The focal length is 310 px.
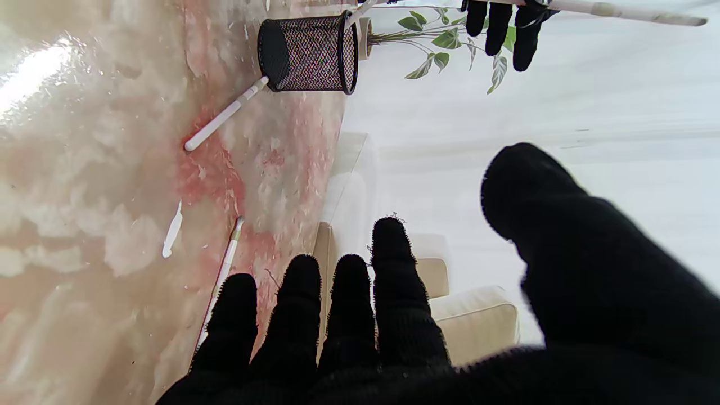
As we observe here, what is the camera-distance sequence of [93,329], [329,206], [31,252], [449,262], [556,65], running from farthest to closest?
[556,65]
[329,206]
[449,262]
[93,329]
[31,252]

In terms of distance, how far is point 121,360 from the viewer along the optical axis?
0.207m

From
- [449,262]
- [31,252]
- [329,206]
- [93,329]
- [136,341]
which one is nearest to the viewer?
[31,252]

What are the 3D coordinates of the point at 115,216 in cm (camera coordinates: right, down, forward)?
(-14.9, 1.0, 19.4)

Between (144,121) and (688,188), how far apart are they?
0.897 meters

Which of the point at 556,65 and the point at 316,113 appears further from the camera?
the point at 556,65

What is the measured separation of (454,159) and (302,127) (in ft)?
1.231

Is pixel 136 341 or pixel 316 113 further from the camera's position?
pixel 316 113

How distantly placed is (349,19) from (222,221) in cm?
25.3

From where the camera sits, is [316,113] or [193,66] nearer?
[193,66]

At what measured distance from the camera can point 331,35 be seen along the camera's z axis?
33.0 cm

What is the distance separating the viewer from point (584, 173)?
649 millimetres

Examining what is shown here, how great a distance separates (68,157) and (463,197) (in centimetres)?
62.5

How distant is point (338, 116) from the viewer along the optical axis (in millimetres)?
720

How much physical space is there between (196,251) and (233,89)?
0.161 m

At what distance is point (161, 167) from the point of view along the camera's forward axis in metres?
0.227

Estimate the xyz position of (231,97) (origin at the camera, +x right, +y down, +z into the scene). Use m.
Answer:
(-0.118, -0.104, 0.307)

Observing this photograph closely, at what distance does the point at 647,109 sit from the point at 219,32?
0.910m

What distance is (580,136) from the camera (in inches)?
27.31

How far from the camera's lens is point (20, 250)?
0.475ft

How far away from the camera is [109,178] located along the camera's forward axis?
187 mm

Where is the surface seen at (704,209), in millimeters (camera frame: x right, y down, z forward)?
(672, 16, 568)

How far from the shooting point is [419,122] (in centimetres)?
75.5
